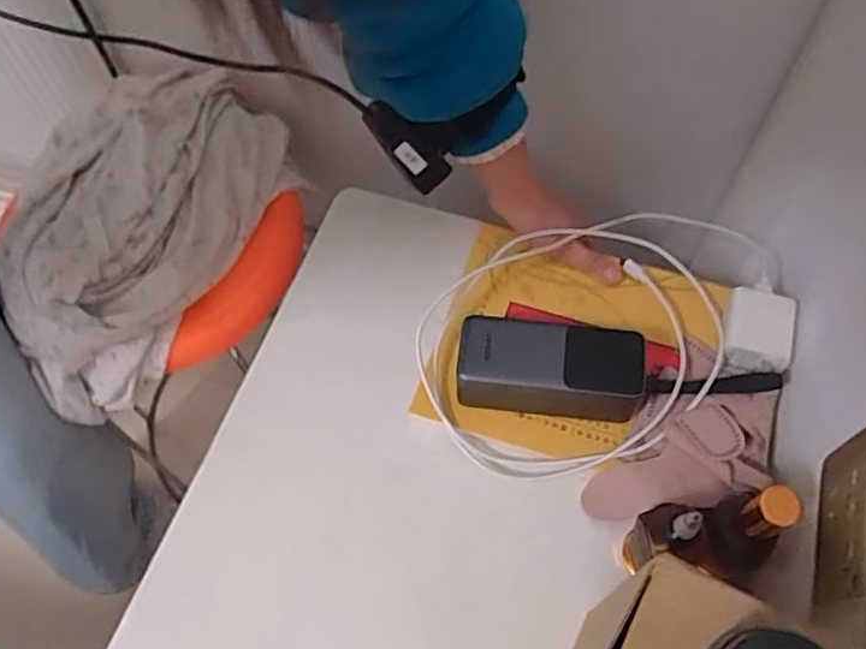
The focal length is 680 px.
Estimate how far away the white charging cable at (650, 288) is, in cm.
52.4
